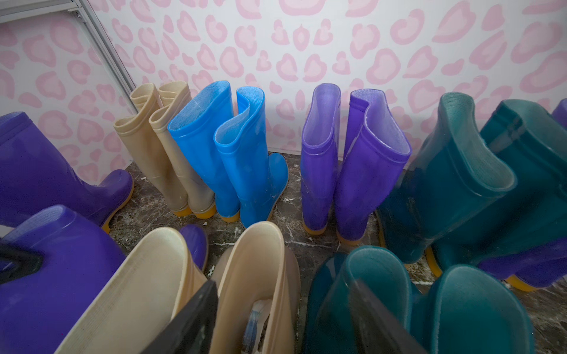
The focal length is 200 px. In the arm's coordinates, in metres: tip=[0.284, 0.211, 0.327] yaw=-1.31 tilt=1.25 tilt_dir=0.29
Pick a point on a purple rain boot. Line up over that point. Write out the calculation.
Purple rain boot: at (319, 137)
Going straight down, the gripper lands at: (291, 331)
Offset right in the picture ≈ 0.045 m
Offset up in the picture ≈ 0.186 m
Picture right, in the arm's axes = (cos(yaw), sin(yaw)) = (cos(-1.31), sin(-1.31)) = (0.258, -0.966)
Picture up, in the arm's axes = (-sin(yaw), cos(yaw)) = (0.966, 0.258)
Move = offset right × picture right + offset up × picture up = 0.045 × (0.258, -0.966) + 0.186 × (0.966, 0.258) = (0.191, 0.005) m
Target = tip + move = (0.284, 0.211) + (0.191, 0.005) = (0.475, 0.216) m
Distance to move = √(0.191² + 0.005²) = 0.191 m
Lined up before moving (within 0.02 m)? 0.191 ≥ 0.02, so no
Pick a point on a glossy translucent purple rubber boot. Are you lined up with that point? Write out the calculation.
Glossy translucent purple rubber boot: at (376, 145)
Going straight down, the gripper lands at: (291, 331)
Offset right in the picture ≈ 0.114 m
Offset up in the picture ≈ 0.172 m
Picture right, in the arm's axes = (cos(yaw), sin(yaw)) = (cos(-1.31), sin(-1.31)) = (0.258, -0.966)
Picture up, in the arm's axes = (-sin(yaw), cos(yaw)) = (0.966, 0.258)
Move = offset right × picture right + offset up × picture up = 0.114 × (0.258, -0.966) + 0.172 × (0.966, 0.258) = (0.196, -0.066) m
Target = tip + move = (0.284, 0.211) + (0.196, -0.066) = (0.480, 0.145) m
Distance to move = √(0.196² + (-0.066)²) = 0.207 m
Lined up (within 0.02 m)? 0.207 ≥ 0.02, so no
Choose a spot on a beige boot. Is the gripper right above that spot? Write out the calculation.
Beige boot: at (174, 92)
Going straight down, the gripper lands at: (291, 331)
Offset right in the picture ≈ -0.214 m
Offset up in the picture ≈ 0.349 m
Picture right, in the arm's axes = (cos(yaw), sin(yaw)) = (cos(-1.31), sin(-1.31)) = (0.258, -0.966)
Picture up, in the arm's axes = (-sin(yaw), cos(yaw)) = (0.966, 0.258)
Move = offset right × picture right + offset up × picture up = -0.214 × (0.258, -0.966) + 0.349 × (0.966, 0.258) = (0.282, 0.297) m
Target = tip + move = (0.284, 0.211) + (0.282, 0.297) = (0.566, 0.508) m
Distance to move = √(0.282² + 0.297²) = 0.410 m
Lined up (within 0.02 m)? 0.410 ≥ 0.02, so no
